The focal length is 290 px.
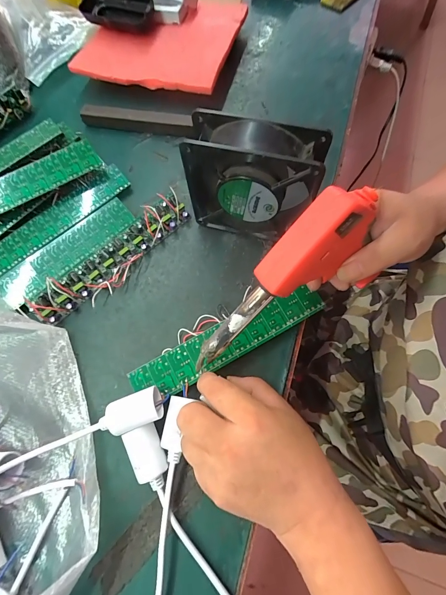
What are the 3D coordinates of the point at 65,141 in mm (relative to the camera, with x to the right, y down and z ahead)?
(-197, -195, 353)

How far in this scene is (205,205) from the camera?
0.314 metres

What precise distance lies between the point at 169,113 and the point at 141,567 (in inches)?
19.10

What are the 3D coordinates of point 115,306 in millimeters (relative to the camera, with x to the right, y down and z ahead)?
(-120, 10, 318)

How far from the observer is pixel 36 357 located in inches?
11.43

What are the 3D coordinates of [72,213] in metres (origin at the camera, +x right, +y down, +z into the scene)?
(-0.184, -0.102, 0.345)

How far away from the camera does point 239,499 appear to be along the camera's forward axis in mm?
203

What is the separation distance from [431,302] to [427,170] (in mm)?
1312

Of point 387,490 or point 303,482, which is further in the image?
point 387,490

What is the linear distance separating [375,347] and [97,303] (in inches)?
12.59

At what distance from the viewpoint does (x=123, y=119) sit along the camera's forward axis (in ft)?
1.249

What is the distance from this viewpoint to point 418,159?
1252 mm

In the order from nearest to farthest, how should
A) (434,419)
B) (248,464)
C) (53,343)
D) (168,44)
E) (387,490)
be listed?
(248,464), (434,419), (53,343), (387,490), (168,44)

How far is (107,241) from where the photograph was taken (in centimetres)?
33.0

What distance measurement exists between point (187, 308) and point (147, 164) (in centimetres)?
20.4

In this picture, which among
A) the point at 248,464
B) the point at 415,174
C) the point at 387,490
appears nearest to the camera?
the point at 248,464

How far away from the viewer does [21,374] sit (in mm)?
285

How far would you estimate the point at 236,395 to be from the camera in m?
0.219

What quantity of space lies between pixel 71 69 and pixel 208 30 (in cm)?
20.4

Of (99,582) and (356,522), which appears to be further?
(99,582)

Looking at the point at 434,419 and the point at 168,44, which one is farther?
the point at 168,44

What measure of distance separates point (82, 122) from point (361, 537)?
0.540m

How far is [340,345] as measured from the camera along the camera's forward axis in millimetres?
398
